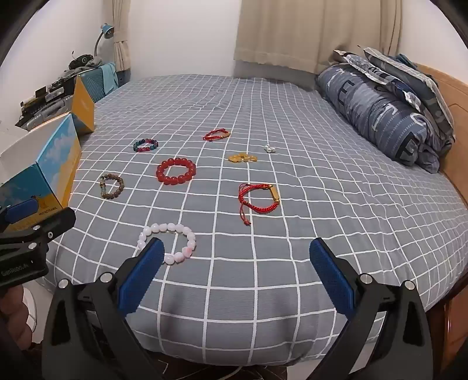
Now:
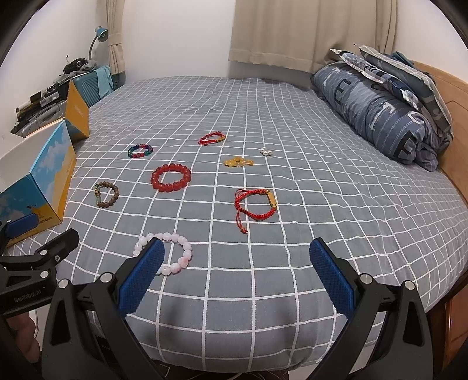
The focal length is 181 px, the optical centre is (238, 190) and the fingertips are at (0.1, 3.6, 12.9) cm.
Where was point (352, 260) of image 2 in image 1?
[353, 255]
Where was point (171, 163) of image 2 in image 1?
[177, 157]
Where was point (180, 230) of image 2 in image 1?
[184, 221]
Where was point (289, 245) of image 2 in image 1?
[291, 238]
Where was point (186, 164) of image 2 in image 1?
[191, 159]
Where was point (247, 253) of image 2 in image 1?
[249, 244]
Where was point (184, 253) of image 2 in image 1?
[188, 243]
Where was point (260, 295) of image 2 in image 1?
[262, 285]
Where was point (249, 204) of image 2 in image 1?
[253, 197]
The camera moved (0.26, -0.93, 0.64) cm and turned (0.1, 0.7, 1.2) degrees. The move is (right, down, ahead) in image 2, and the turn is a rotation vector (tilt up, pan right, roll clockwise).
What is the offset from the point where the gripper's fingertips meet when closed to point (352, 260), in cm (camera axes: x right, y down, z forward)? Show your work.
Match in image 1: (353, 255)
Lens distortion: too large to triangulate
Depth by eye: about 20.2 cm
Right of the camera: about 15.9 cm
Down from the camera: about 9.7 cm
Offset = (right, down, depth) - fingertips = (15.9, 9.7, 20.2) - (0.1, 3.6, 12.9) = (15.8, 6.1, 7.3) cm
Would closing now pinch that exact spot? no
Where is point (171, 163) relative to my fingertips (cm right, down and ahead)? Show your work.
Match in image 1: (177, 157)
Lens distortion: small
With the camera's turn undone = (177, 157) rotated by (-0.1, -0.7, -1.2) degrees = (174, 159)
Disparity in y = 159 - 163 = -4 px, too small to triangulate
Depth by eye: about 33.0 cm
Right of the camera: about -13.0 cm
Down from the camera: about -5.3 cm
Offset = (right, down, depth) - fingertips = (-13.0, -5.3, 33.0) - (0.1, 3.6, 12.9) = (-13.1, -8.9, 20.1) cm
Would closing now pinch that exact spot? no
